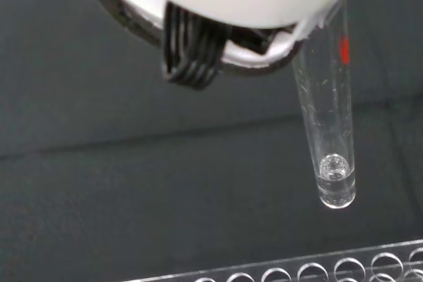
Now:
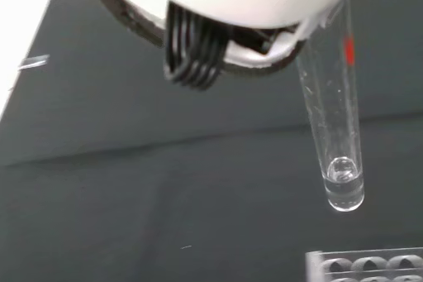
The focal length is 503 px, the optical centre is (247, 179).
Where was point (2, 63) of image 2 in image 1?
out of view
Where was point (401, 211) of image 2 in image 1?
[190, 233]
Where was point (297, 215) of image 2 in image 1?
[87, 242]
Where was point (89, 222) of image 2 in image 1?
out of view
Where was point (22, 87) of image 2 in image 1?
out of view
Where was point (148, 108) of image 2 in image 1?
out of view
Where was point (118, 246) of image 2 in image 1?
out of view
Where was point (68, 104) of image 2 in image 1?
out of view
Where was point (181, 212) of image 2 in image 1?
out of view
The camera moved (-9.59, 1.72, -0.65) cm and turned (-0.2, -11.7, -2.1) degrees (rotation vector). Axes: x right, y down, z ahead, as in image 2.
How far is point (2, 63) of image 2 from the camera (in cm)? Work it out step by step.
Match in image 1: out of view, so can't triangulate
Depth by eye: about 77.1 cm
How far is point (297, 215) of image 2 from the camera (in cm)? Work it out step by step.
Match in image 1: (87, 242)
Lens distortion: small
Without the rotation = (87, 242) rotated by (0.2, 11.7, 2.1) degrees = (193, 234)
Parallax in x = 193 - 297 = -104 px
Pixels from centre = 193 - 247 = -54 px
Depth = (focal length * move right - pixels from centre * move ahead) / parallax = (503 * (-9.59) - (-54) * (-0.65)) / (-104) = (-4823.77 - 35.1) / (-104) = -4858.87 / (-104) = 46.7 cm
